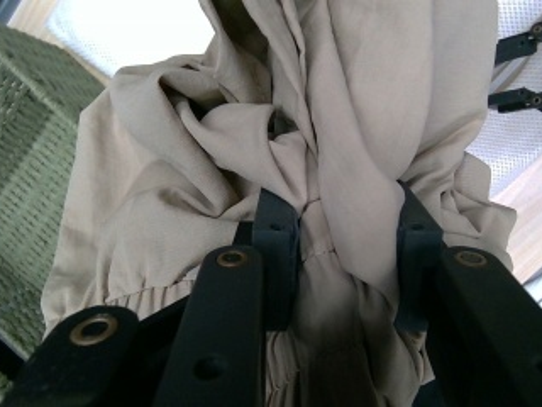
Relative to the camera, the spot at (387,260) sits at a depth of eight centimetres.
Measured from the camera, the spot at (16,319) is forty-three centimetres away.
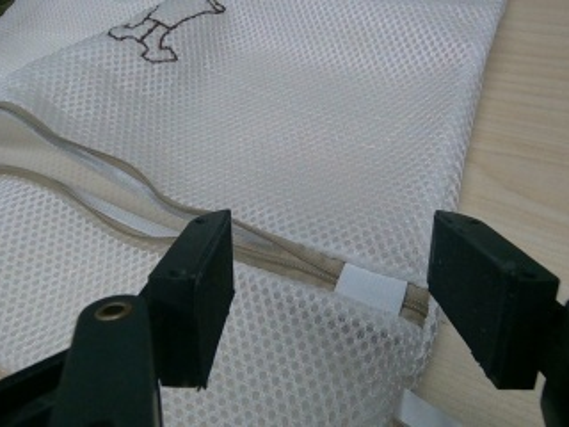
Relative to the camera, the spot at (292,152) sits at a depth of nineteen centimetres.
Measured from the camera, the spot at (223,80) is twenty-four centimetres away.
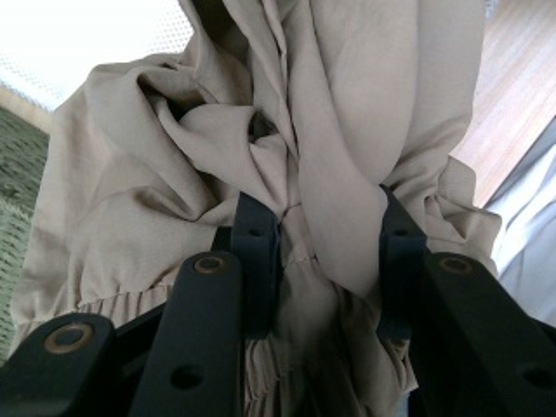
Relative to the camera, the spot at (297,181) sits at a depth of ten centimetres.
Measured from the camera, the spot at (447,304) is seven centimetres away.
